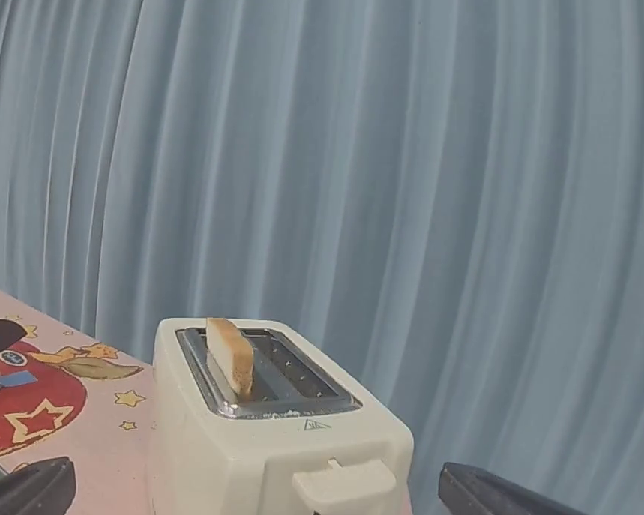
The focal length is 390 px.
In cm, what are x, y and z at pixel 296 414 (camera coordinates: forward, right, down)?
(20.9, -1.3, 8.9)

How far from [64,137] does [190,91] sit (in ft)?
2.171

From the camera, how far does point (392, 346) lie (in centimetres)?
89.2

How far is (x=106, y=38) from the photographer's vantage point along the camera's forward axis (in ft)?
3.913

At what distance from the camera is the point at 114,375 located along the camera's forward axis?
0.492 m

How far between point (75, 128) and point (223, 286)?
90.5cm

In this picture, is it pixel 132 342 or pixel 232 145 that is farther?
pixel 132 342

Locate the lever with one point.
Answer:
(344, 485)

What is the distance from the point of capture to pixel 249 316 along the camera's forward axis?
40.46 inches

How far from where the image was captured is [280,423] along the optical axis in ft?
0.647

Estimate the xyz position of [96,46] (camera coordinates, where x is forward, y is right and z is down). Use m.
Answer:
(1.204, -0.817, -0.812)

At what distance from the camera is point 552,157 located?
75.0 centimetres

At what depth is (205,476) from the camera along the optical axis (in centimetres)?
16.4

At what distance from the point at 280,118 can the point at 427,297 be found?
22.05 inches

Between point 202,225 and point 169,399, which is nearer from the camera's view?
point 169,399

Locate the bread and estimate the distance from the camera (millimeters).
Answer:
(229,357), 220 millimeters

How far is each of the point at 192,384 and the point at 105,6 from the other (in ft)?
5.245

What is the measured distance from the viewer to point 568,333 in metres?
0.762

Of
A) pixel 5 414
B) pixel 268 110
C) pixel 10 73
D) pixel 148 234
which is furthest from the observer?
pixel 10 73
